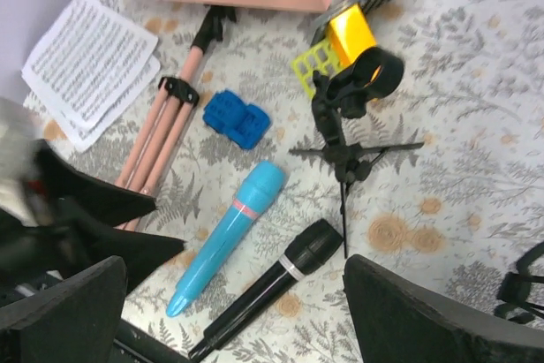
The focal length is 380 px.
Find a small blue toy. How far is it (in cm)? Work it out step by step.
Location: (239, 121)
Edges: (209, 101), (263, 136)
Apparent size = √((263 − 209)² + (136 − 101)²) = 64 px
True size ≈ 9.0 cm
Distance = focal length × true size / apparent size = 380 × 9.0 / 64 = 53.4 cm
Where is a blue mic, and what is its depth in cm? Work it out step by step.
Location: (260, 187)
Edges: (179, 314), (275, 165)
Apparent size = √((275 − 179)² + (314 − 165)²) = 177 px
True size ≈ 22.6 cm
Distance = focal length × true size / apparent size = 380 × 22.6 / 177 = 48.5 cm
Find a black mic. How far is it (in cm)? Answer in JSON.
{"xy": [314, 245], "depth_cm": 42.4}
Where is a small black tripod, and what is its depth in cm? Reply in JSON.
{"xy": [366, 81], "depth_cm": 24.9}
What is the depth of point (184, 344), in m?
0.497
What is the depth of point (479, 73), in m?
0.441
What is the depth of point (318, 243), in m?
0.423
